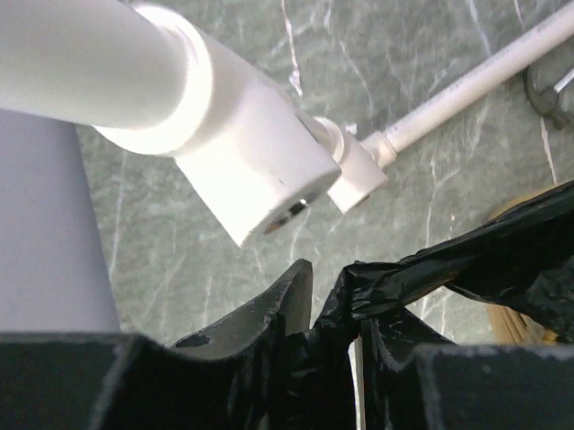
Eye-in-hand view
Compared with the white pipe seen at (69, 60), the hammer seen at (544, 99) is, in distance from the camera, farther.
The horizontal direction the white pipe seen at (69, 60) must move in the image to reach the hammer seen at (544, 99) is right.
